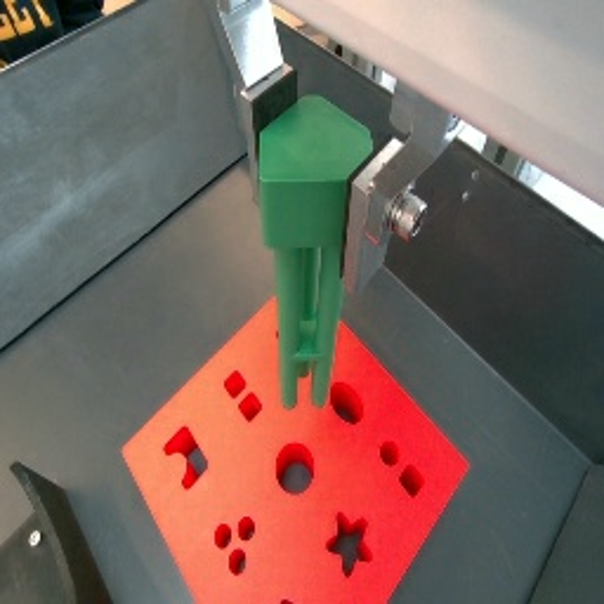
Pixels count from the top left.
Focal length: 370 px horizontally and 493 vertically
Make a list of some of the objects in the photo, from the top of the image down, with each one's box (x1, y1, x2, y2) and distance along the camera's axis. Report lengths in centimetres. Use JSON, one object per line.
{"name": "red board with holes", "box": [123, 302, 467, 604], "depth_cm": 32.3}
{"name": "black plastic bracket", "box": [0, 462, 111, 604], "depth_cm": 34.4}

